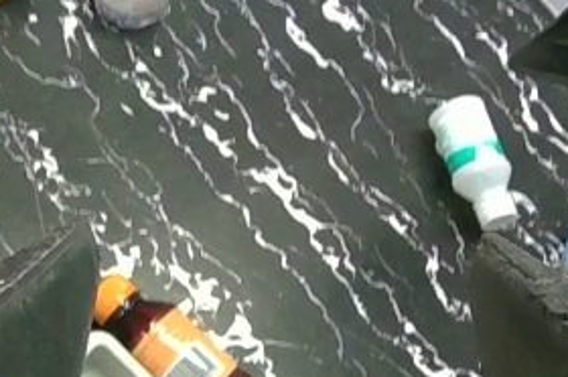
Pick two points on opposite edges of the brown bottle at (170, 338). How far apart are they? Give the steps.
Actual span ≈ 3.5 cm
Edge pixels: (144, 366), (189, 319)
Apparent span = sqrt((189 - 144)^2 + (366 - 319)^2) = 65 px
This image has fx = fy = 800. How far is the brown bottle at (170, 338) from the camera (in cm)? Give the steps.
Depth = focal length * actual span / apparent span = 800 * 3.5 / 65 = 43.1 cm
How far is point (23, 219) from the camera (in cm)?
48.1
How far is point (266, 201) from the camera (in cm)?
55.4
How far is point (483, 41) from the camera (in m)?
0.73
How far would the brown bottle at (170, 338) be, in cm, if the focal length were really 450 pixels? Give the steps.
Depth = focal length * actual span / apparent span = 450 * 3.5 / 65 = 24.2 cm
